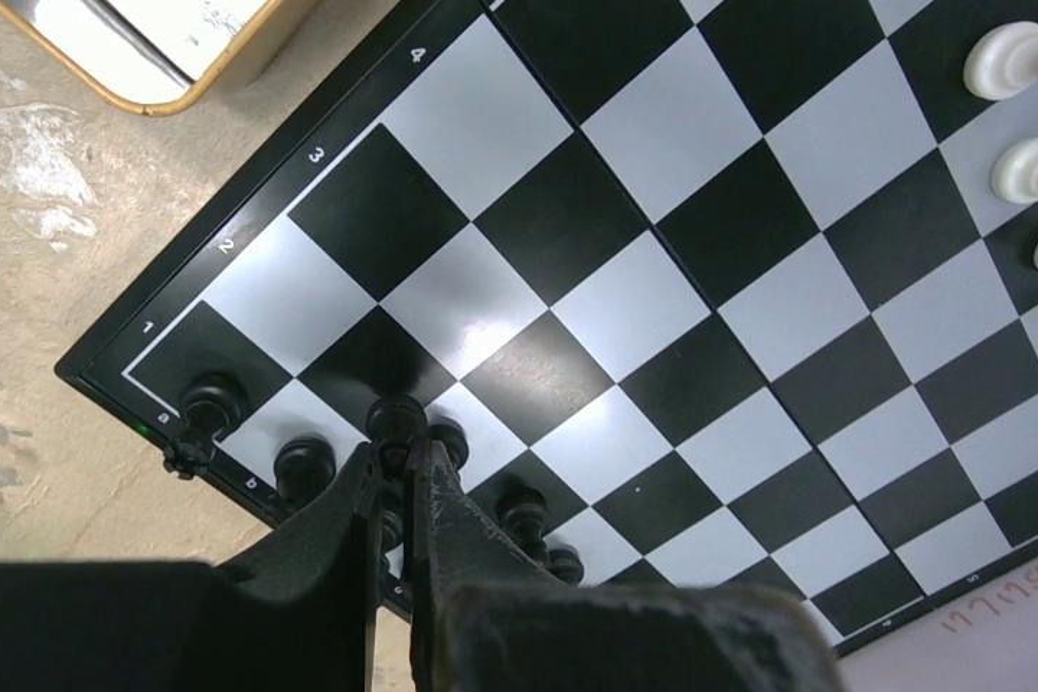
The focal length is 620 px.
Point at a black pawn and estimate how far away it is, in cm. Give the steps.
Pixel: (304, 467)
Edges: (278, 493), (327, 444)
Apparent size = √((327 − 278)² + (493 − 444)²) = 69 px
Actual size ≈ 1.9 cm
Distance = focal length × actual size ÷ apparent size = 620 × 1.9 ÷ 69 = 17.1 cm
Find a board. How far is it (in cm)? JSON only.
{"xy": [614, 222], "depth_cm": 15.3}
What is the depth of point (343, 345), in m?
0.165
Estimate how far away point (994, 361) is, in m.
0.179
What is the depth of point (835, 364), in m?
0.176
